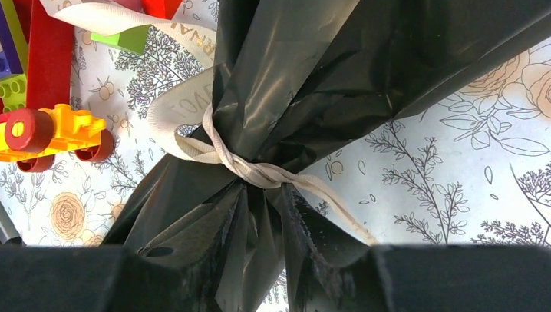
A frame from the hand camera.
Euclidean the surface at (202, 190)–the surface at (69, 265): 0.106 meters
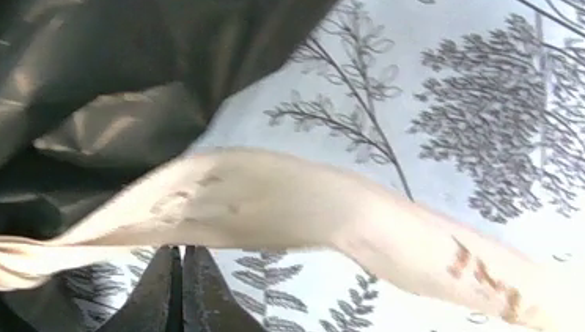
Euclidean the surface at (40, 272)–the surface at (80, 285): 0.057 meters
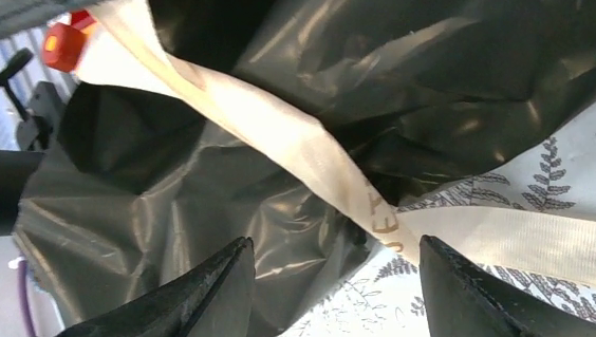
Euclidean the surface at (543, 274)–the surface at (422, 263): 0.061 meters
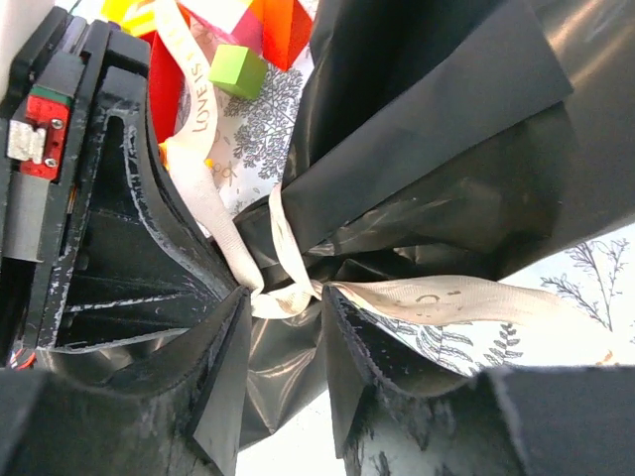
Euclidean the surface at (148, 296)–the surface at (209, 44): 0.226 meters
